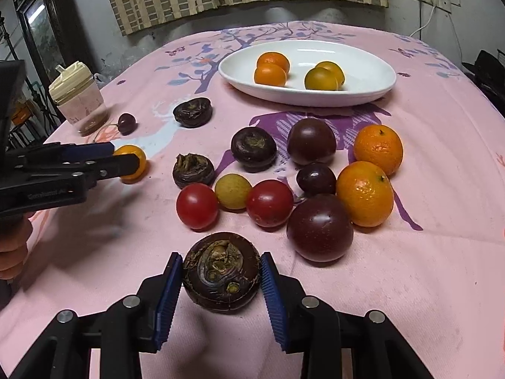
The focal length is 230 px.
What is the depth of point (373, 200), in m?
0.113
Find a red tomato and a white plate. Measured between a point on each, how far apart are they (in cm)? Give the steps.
Red tomato: pixel (196, 201), depth ≈ 15.1 cm
White plate: pixel (370, 78), depth ≈ 25.0 cm
Gap in the image plane ≈ 29.5 cm
Depth gap = 25.0 - 15.1 = 9.9 cm
Straight-line distance = √(gap in the image plane² + depth gap²) = √(29.5² + 9.9²) = 31.1 cm
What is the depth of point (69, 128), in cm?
38.8
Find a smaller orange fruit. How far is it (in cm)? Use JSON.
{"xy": [377, 144], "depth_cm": 14.2}
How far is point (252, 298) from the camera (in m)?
0.122
